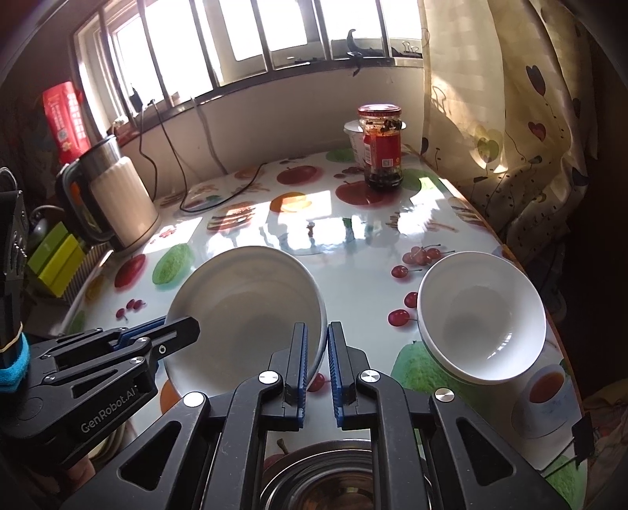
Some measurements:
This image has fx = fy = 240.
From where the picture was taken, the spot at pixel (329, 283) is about twenty-six centimetres away.
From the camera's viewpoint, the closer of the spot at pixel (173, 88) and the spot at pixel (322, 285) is the spot at pixel (322, 285).
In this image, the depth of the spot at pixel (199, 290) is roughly sixteen centimetres.
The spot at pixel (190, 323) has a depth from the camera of fourteen centimetres.
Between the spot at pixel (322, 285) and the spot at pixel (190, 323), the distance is fifteen centimetres.
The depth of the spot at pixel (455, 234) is twenty-seven centimetres.
